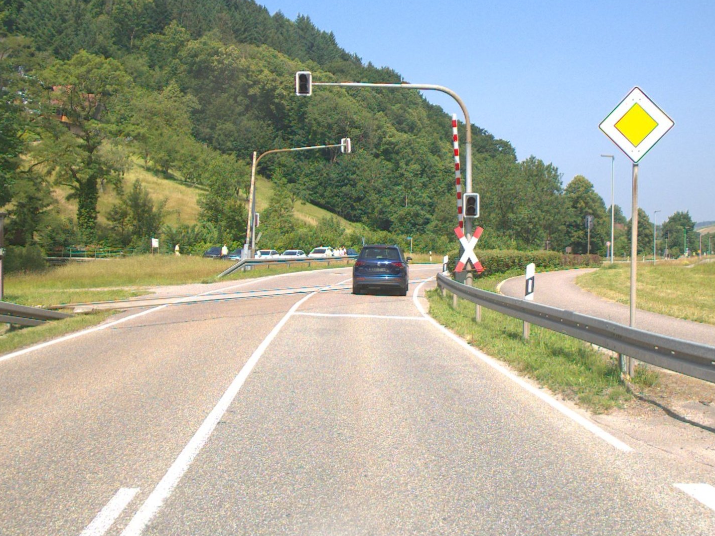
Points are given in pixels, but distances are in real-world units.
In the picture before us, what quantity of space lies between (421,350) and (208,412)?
5.60 m

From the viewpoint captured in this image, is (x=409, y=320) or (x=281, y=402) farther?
(x=409, y=320)

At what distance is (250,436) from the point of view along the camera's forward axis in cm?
661

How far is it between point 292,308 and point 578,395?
485 inches

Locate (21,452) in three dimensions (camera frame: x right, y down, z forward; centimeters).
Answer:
(-246, 129, 599)

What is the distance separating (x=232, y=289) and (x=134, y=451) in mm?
22405

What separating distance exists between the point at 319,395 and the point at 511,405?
6.52 ft

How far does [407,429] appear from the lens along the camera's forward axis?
7079 millimetres

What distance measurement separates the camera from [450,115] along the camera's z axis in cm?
2309

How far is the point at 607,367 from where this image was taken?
925cm

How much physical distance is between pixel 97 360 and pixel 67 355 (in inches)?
21.1

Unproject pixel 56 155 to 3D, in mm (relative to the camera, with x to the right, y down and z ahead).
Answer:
(-27522, -9845, 74178)

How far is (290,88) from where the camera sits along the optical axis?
74.8 ft

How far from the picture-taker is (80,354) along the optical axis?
11306 millimetres

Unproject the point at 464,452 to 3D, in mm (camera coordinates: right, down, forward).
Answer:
(832, 1366, 6321)

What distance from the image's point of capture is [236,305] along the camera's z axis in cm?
2105

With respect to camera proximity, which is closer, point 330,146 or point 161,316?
point 161,316

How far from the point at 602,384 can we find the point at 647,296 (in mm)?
13446

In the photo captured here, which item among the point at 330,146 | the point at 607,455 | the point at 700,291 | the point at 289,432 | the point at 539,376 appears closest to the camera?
the point at 607,455

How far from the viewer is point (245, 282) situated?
108ft

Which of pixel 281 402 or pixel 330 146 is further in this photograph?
pixel 330 146

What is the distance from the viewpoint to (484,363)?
36.5 ft

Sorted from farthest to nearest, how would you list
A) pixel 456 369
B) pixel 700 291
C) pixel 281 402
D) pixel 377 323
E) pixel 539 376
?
pixel 700 291
pixel 377 323
pixel 456 369
pixel 539 376
pixel 281 402
